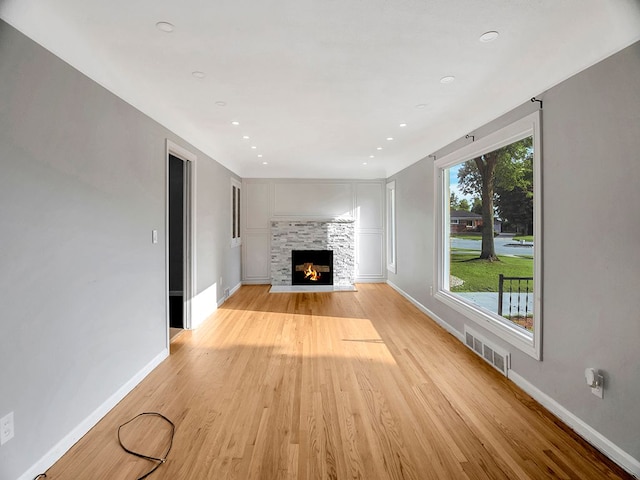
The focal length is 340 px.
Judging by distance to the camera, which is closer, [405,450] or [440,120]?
[405,450]

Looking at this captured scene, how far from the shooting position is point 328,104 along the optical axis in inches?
129

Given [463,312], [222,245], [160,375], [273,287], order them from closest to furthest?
1. [160,375]
2. [463,312]
3. [222,245]
4. [273,287]

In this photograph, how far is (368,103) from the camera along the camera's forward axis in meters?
3.26

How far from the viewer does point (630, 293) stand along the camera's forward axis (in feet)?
5.82

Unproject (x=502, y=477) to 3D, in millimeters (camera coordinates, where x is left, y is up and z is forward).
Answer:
(-944, -1229, 1734)

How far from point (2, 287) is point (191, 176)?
2807 mm

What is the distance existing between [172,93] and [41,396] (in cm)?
244

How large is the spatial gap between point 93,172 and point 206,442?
1.88 metres

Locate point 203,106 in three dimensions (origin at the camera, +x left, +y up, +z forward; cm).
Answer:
(115, 132, 331)

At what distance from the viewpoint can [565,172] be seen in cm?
222

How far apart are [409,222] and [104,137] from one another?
4.50 meters

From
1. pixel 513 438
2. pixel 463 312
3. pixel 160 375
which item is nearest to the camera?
pixel 513 438

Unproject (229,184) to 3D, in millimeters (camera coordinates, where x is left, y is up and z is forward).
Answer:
(1657, 1016, 6137)

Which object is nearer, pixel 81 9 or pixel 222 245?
pixel 81 9

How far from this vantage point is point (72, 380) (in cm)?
203

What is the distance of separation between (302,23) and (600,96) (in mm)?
1778

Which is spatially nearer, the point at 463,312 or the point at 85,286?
the point at 85,286

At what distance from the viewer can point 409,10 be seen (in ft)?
6.01

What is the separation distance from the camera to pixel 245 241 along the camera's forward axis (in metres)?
7.31

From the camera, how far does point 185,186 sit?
415 cm

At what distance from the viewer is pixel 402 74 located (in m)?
2.63

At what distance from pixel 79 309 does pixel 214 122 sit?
252cm
